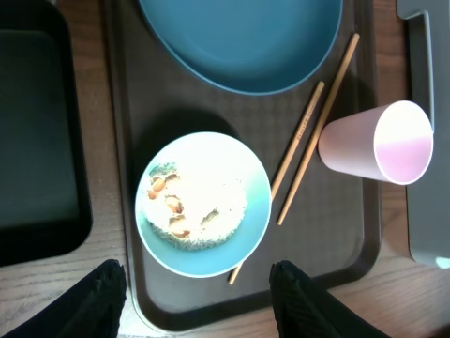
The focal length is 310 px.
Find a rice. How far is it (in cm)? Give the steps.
Position in the image: (195, 205)
Edge pixels: (188, 249), (197, 168)
Apparent span = sqrt((197 - 188)**2 + (249 - 168)**2) = 81 px
Real span ~ 7.4 cm
Depth = focal length * real span / apparent span = 310 * 7.4 / 81 = 28.3 cm
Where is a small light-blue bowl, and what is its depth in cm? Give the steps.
Position in the image: (203, 148)
Edge pixels: (202, 132), (202, 277)
Apparent span = 277 - 132 = 145 px
Real span ~ 12.1 cm
Depth = focal length * real span / apparent span = 310 * 12.1 / 145 = 25.9 cm
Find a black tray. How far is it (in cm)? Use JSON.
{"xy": [170, 106], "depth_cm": 28.5}
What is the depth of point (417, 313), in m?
0.415
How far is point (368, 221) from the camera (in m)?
0.368
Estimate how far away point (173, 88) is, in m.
0.286
